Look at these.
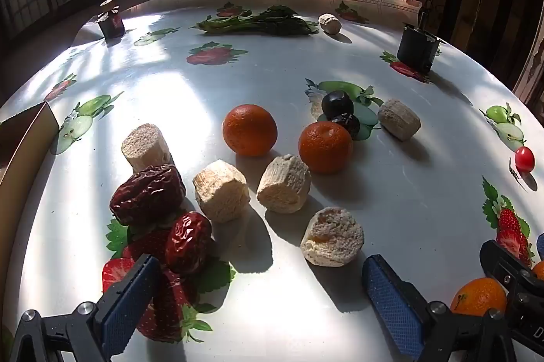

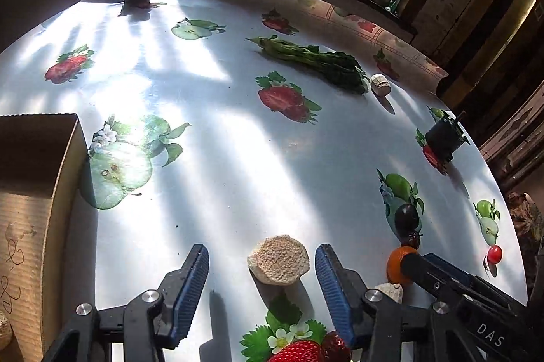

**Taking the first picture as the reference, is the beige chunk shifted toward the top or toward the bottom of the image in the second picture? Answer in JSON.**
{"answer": "toward the bottom"}

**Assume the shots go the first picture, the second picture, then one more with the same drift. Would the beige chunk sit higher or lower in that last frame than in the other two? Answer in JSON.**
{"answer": "lower"}

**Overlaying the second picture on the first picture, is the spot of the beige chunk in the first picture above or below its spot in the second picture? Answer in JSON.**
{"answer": "above"}

